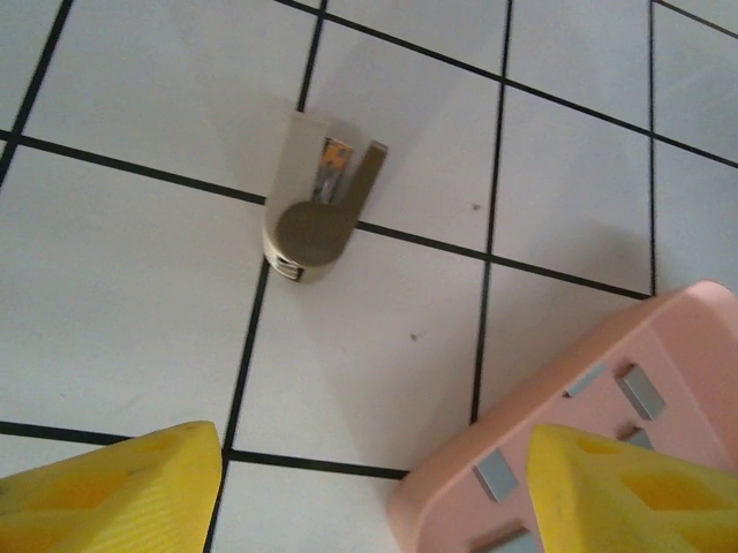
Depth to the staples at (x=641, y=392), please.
~21.8 centimeters
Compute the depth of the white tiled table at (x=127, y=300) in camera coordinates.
~16.9 centimeters
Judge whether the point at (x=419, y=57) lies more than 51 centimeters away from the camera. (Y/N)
N
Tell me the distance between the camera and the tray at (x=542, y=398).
~16.9 centimeters
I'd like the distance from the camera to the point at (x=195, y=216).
~18.2 centimeters
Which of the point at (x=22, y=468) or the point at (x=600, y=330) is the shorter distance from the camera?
The point at (x=22, y=468)
